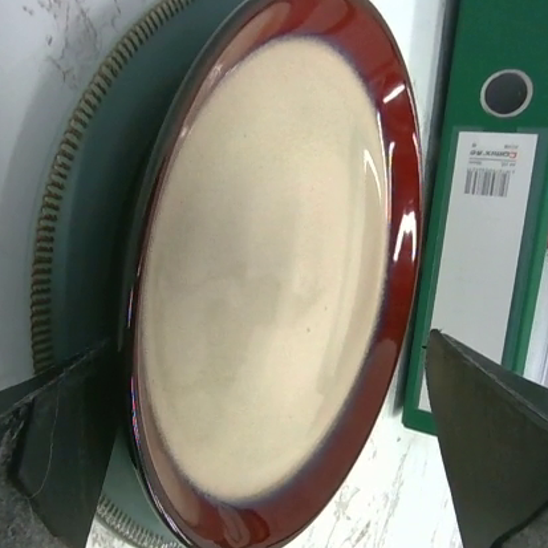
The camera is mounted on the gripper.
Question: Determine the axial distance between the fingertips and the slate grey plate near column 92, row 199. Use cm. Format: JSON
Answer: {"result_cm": 1.7}

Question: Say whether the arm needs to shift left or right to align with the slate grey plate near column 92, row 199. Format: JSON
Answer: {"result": "left"}

